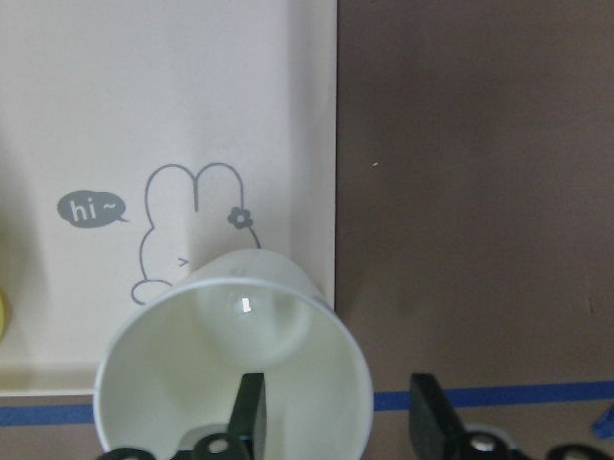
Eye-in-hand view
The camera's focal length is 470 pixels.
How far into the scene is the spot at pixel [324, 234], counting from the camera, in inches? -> about 8.3 in
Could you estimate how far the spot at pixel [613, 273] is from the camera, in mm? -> about 223 mm
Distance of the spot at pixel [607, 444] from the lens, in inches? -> about 9.4 in
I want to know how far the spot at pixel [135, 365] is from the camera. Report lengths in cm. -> about 16.2 cm
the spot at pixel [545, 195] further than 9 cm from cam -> yes
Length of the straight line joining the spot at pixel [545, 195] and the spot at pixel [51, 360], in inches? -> about 9.5 in
